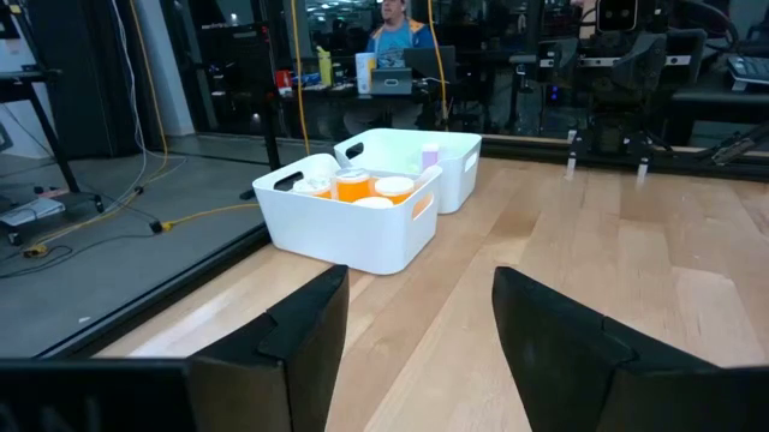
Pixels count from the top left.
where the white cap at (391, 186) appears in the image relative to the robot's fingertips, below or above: above
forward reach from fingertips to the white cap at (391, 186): 352 mm
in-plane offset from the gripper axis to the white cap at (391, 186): left by 8 mm, down by 66 mm
